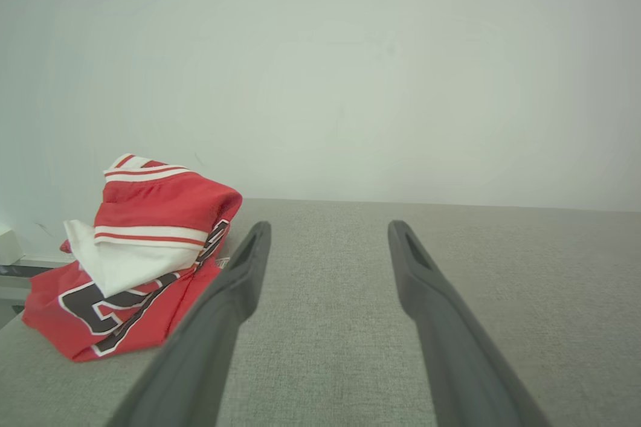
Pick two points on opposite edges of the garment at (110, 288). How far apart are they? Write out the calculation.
True size: about 18.7 cm
Endpoints: (61, 352), (198, 174)
Size in the image = sqrt((198 - 61)^2 + (352 - 174)^2) = 225 px
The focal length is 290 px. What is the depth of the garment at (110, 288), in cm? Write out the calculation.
Depth = focal length * true size / size in the image = 290 * 18.7 / 225 = 24.1 cm
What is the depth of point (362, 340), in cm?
23.9
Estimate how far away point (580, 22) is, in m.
0.516
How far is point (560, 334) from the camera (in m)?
0.243
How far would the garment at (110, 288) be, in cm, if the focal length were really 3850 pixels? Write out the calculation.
Depth = focal length * true size / size in the image = 3850 * 18.7 / 225 = 320.0 cm
